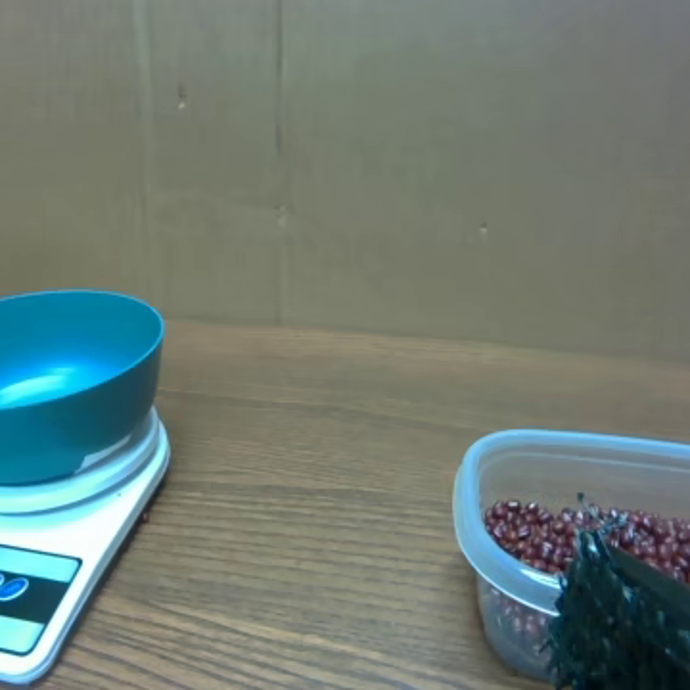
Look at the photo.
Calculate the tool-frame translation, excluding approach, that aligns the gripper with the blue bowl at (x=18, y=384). Left: 0.183 meters / down: 0.144 meters.
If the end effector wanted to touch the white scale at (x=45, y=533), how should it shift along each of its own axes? Left: 0.124 meters / down: 0.167 meters / forward: 0.194 meters.
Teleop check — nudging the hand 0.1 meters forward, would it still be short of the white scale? Yes.
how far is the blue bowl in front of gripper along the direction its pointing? 0.324 meters.
